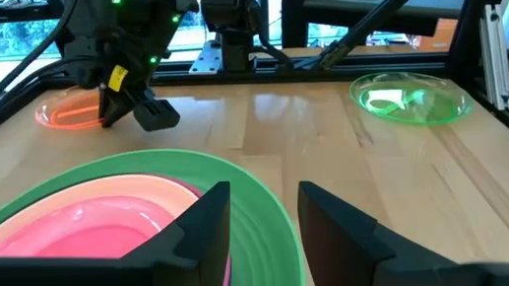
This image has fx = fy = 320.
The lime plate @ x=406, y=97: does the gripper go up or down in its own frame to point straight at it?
down
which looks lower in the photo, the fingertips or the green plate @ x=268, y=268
the green plate @ x=268, y=268
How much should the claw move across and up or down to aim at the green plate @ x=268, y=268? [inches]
0.6 inches right and 4.2 inches down
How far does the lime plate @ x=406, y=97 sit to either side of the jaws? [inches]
9.7 inches right
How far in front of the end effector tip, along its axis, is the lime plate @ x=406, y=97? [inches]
14.5 inches
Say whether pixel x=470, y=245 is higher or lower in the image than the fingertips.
lower
